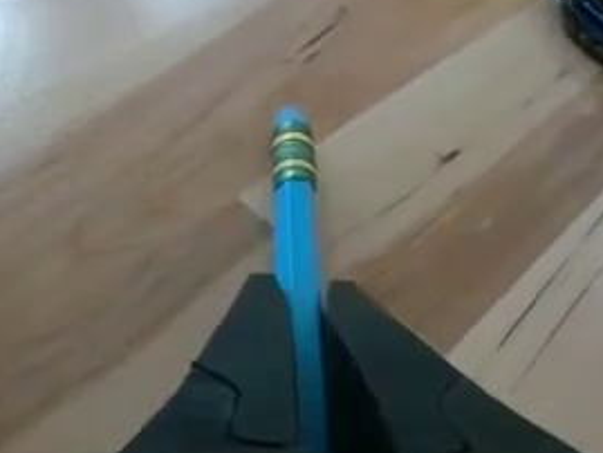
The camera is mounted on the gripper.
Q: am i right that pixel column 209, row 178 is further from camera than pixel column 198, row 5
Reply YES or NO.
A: NO.
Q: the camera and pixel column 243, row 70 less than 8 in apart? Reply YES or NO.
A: YES.
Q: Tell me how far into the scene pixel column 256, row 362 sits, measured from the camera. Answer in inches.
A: 3.1 in.
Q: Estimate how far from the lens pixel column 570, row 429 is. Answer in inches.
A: 4.1 in.
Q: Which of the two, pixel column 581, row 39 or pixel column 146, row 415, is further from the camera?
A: Pixel column 581, row 39.
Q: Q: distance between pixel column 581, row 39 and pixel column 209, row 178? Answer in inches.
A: 3.6 in.
